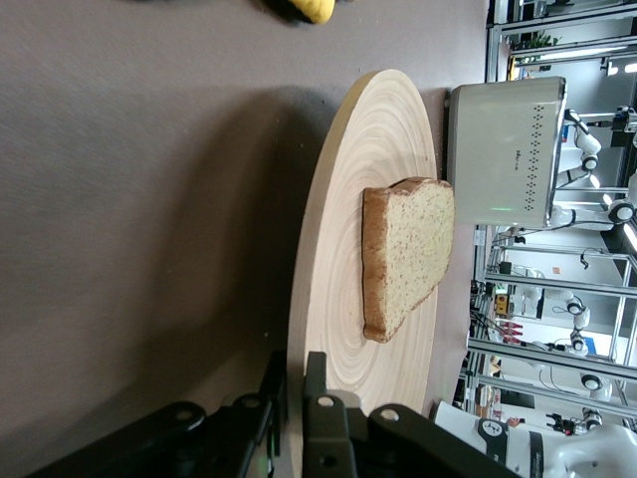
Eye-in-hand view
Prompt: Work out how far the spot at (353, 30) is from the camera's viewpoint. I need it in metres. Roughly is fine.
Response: Somewhere near 0.30 metres.

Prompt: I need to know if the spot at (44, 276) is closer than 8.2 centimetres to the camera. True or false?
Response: false

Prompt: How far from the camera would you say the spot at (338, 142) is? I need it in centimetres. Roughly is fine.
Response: I'd estimate 16 centimetres.

